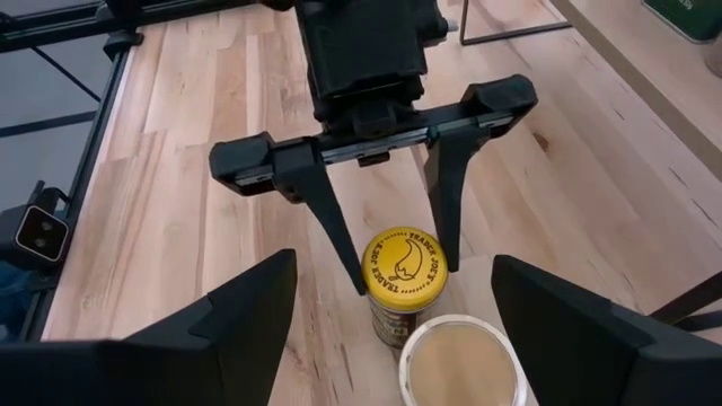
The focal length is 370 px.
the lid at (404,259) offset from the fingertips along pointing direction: 8.5 cm
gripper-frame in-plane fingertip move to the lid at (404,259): 1.3 cm to the right / 4.4 cm down
